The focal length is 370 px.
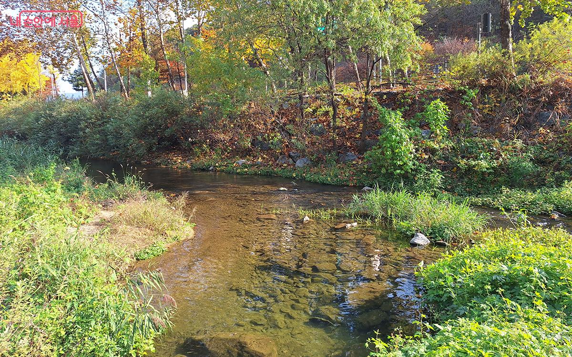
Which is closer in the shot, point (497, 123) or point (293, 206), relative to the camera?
point (293, 206)

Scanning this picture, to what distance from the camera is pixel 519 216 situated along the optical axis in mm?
6109

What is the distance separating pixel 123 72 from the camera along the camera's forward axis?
35156 mm

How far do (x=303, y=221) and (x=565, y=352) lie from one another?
264 inches

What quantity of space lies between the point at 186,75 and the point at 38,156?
1515 cm

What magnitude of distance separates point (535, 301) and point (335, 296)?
264 cm

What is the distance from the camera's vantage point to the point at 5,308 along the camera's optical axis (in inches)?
139

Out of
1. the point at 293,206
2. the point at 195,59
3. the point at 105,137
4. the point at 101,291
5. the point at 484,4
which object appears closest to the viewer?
the point at 101,291

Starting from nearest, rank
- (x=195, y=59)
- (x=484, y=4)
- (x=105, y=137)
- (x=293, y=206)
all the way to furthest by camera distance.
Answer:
(x=293, y=206) → (x=195, y=59) → (x=105, y=137) → (x=484, y=4)

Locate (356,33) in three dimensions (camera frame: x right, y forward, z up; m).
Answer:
(2.38, 12.41, 4.89)

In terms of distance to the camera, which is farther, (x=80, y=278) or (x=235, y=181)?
(x=235, y=181)

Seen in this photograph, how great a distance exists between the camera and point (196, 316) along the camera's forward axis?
16.1 feet

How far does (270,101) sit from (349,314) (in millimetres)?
13785

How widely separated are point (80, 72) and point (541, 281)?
59.1 meters

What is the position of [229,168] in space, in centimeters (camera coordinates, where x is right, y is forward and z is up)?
(-262, 1695, 45)

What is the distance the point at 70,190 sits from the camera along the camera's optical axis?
9.28 meters

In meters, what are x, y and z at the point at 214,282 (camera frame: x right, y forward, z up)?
(-1.14, 5.88, -1.67)

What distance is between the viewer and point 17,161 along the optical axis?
12430mm

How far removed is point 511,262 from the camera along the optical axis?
170 inches

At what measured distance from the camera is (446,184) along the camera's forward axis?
36.4ft

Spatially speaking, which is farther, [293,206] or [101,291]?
[293,206]

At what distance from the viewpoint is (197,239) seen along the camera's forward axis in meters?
7.92

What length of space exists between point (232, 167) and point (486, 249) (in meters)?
13.3
